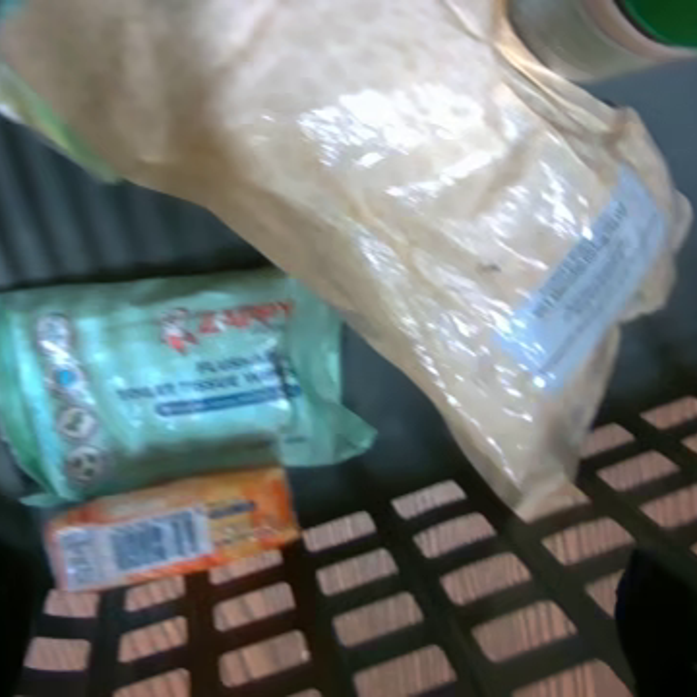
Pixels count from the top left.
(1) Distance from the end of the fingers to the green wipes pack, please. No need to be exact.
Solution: Approximately 130 mm.
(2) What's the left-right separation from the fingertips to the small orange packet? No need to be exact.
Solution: Something like 43 mm to the left.
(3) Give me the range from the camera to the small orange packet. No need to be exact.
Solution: 193 mm from the camera.
